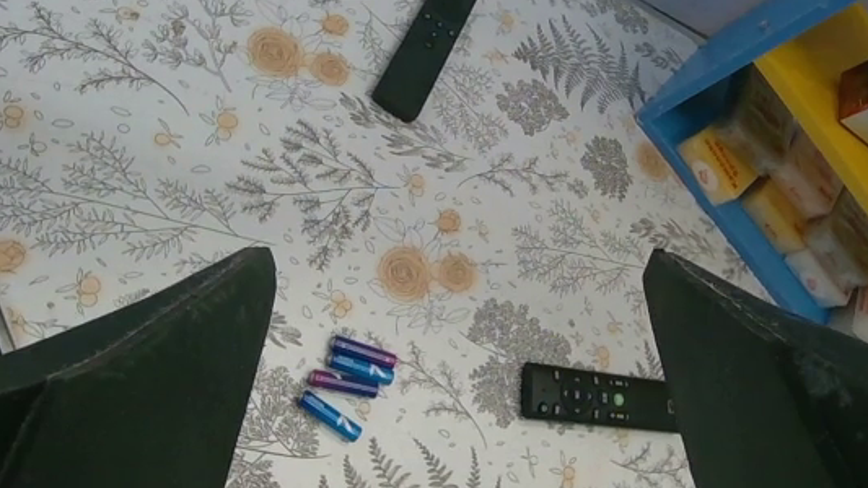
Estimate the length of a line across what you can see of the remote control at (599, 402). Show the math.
Real size ≈ 3.6 cm
Edges: (597, 423), (602, 373)
Size in pixels = √((602 − 597)² + (423 − 373)²) = 50 px
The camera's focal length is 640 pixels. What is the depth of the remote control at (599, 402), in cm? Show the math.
Distance from the camera = focal length × real size / size in pixels = 640 × 3.6 / 50 = 46.1 cm
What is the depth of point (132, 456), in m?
0.088
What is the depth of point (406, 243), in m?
0.455
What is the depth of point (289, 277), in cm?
40.6
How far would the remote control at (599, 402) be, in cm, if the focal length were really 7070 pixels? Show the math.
Distance from the camera = focal length × real size / size in pixels = 7070 × 3.6 / 50 = 509.0 cm
